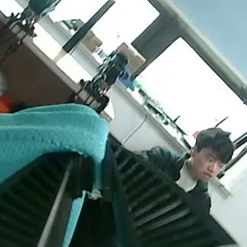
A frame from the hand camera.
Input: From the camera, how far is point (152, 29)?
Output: 2.410 metres
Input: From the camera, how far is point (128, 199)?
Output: 0.105 metres
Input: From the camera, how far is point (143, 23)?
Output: 2.332 metres
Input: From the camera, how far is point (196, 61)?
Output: 2.493 metres
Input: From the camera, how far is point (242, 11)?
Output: 2.136 metres
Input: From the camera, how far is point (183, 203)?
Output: 0.103 metres
